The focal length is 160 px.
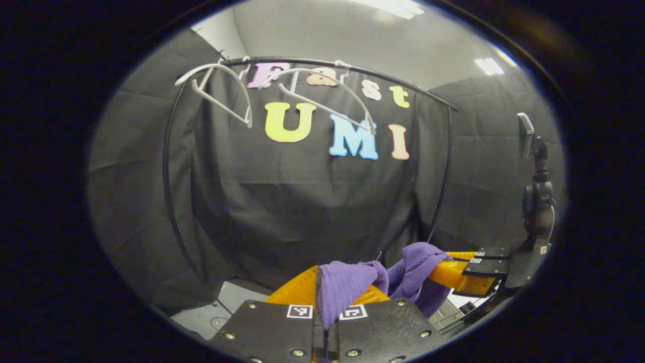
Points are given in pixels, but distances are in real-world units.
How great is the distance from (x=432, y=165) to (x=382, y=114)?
1.665ft

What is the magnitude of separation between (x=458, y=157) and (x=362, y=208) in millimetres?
858

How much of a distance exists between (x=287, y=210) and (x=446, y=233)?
1.146 m

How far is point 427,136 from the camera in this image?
0.903 meters

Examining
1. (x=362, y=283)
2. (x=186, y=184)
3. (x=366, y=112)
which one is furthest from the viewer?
(x=186, y=184)

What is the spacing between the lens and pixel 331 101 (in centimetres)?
92.3

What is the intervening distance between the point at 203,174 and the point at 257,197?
406 mm

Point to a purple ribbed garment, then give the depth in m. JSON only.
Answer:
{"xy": [352, 285], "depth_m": 0.085}

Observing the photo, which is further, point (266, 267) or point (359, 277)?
point (266, 267)

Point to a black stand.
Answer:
(536, 196)

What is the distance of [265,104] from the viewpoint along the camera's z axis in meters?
0.862

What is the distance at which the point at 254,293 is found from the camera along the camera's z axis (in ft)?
2.770

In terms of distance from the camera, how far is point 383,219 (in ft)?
2.899

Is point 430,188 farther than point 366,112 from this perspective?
Yes

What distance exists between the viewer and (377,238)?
34.59 inches

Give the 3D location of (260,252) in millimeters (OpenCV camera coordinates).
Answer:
(-368, 473, 830)

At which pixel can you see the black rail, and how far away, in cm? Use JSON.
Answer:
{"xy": [382, 76], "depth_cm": 34.3}

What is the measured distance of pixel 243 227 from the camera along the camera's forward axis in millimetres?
819

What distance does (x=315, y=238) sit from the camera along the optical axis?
84.5 cm

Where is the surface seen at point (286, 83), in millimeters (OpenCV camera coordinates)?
(-238, -767, 886)
